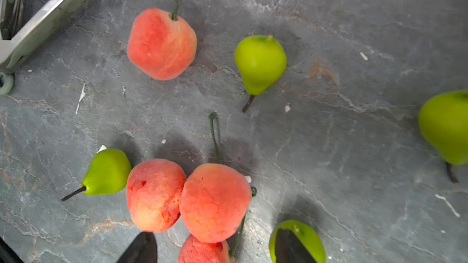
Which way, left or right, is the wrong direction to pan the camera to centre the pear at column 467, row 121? Left.
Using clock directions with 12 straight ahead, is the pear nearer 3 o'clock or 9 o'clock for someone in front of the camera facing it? 9 o'clock.
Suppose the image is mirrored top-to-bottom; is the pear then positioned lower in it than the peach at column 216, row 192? Yes.
